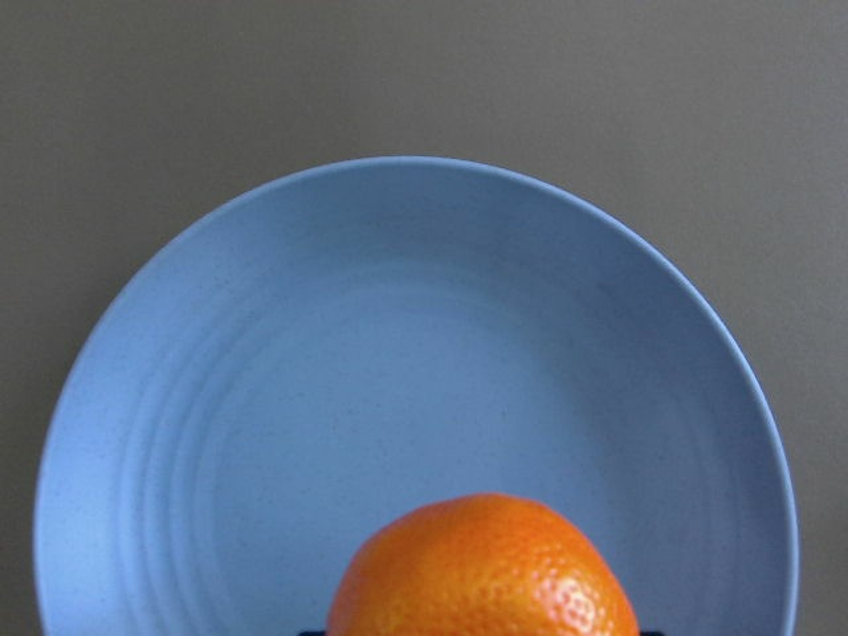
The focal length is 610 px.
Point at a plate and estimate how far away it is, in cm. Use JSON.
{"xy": [384, 337], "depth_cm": 21.3}
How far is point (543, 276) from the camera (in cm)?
20.4
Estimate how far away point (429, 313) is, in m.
0.212
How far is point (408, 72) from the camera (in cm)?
22.4
